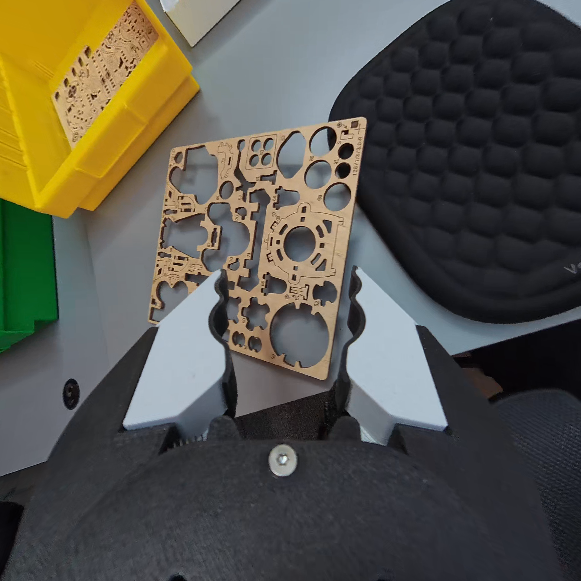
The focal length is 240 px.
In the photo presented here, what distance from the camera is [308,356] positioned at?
0.172 meters

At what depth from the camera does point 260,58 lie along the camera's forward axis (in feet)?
0.714

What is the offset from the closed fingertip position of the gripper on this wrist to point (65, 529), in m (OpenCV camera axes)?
(-0.040, 0.058, -0.108)

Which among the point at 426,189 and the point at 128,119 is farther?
the point at 128,119

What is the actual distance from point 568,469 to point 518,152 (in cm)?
23.6

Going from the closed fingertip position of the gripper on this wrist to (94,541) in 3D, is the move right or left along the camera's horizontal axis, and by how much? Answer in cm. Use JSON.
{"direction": "left", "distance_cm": 3.2}

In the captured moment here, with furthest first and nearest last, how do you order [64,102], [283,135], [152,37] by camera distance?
1. [64,102]
2. [152,37]
3. [283,135]

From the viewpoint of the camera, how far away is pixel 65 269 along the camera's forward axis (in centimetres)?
32.2

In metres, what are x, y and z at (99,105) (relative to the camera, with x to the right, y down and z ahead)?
(-0.228, -0.221, 0.292)

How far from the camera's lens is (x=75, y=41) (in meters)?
0.342

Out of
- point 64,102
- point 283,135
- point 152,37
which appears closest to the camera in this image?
point 283,135

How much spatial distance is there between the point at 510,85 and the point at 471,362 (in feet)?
0.886

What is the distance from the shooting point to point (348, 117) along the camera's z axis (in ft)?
0.526

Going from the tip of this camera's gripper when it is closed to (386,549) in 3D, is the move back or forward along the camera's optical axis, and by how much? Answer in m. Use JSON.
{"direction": "back", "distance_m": 0.113}

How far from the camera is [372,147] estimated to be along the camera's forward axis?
0.152 metres

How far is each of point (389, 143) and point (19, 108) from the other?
0.422 meters

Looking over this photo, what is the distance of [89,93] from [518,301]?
47.4cm

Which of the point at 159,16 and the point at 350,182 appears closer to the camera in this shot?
the point at 350,182

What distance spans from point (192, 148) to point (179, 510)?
251 mm

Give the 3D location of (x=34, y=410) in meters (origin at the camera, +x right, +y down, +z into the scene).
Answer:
(-0.337, 0.158, 0.321)

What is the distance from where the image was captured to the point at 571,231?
111 millimetres

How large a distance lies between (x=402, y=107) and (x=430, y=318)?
128 mm

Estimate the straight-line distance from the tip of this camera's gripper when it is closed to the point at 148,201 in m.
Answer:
0.200

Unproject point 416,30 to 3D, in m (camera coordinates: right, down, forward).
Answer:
(0.077, -0.159, 0.149)

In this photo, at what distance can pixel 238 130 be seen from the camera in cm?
21.9

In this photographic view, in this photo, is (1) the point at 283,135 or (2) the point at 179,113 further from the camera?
(2) the point at 179,113

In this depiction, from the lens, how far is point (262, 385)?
183mm
